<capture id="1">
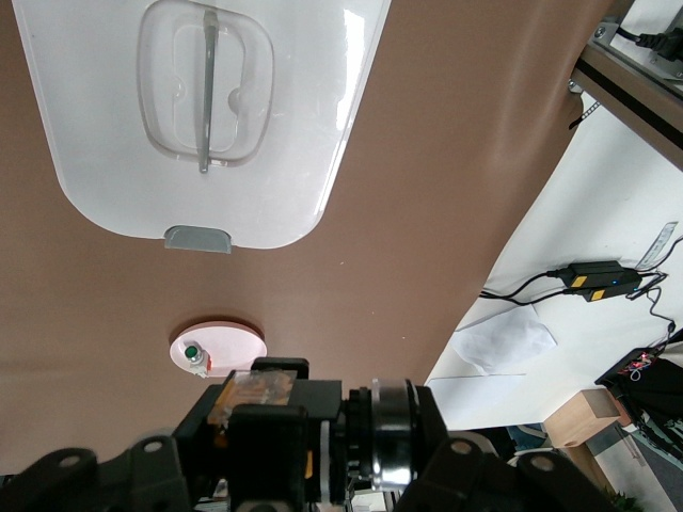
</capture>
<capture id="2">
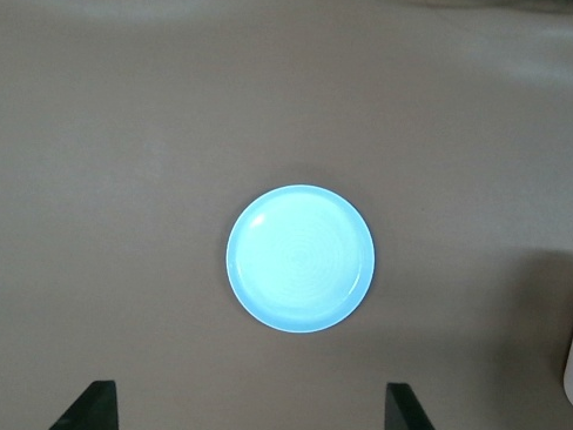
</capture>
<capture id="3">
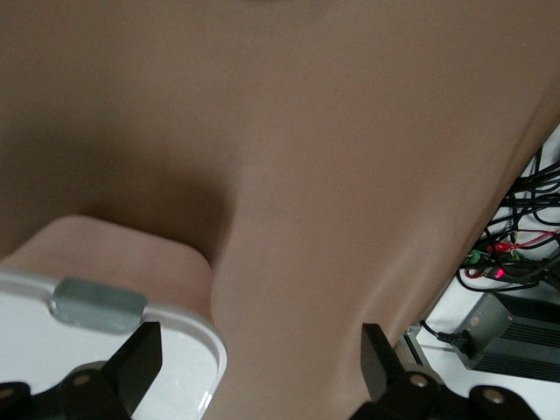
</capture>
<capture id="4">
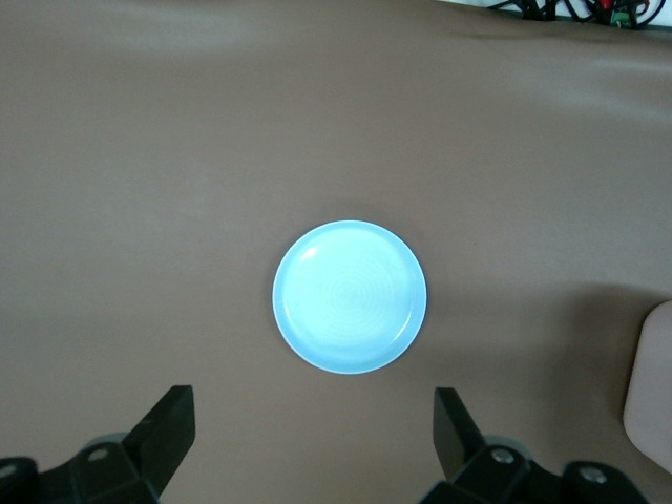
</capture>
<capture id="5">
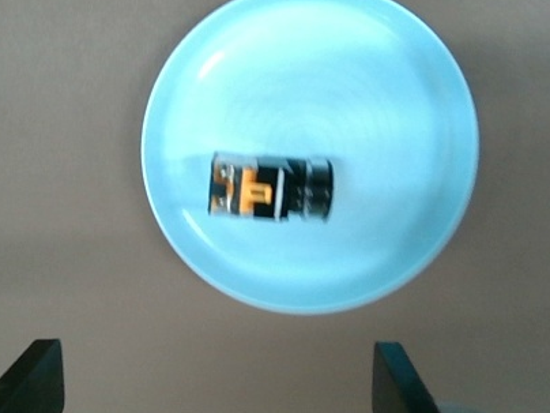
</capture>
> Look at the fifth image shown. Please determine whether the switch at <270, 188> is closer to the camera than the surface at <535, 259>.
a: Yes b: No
a
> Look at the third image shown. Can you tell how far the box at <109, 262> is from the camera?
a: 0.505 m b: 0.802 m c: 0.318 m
c
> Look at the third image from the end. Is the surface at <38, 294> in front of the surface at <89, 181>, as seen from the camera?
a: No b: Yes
b
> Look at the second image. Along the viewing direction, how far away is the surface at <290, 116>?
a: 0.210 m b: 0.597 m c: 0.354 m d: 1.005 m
b
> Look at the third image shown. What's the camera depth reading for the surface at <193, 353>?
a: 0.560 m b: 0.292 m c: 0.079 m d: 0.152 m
b
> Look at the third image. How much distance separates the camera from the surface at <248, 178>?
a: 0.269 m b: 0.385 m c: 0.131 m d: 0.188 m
b
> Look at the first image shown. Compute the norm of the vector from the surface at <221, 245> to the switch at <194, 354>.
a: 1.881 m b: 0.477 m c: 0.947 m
b
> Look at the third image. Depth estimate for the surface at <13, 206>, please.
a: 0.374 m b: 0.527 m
a
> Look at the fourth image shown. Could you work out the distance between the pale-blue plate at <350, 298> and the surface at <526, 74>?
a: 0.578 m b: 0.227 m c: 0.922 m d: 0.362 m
d
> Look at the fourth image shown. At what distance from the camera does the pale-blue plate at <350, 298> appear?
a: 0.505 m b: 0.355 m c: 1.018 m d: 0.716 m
a
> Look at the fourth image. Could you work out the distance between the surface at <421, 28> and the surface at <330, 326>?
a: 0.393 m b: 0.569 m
a
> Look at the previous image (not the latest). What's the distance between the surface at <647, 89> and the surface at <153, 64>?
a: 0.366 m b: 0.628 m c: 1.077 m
b
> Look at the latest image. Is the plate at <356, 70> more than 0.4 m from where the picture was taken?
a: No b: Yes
a
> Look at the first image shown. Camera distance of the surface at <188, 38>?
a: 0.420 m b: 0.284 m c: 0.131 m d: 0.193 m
b
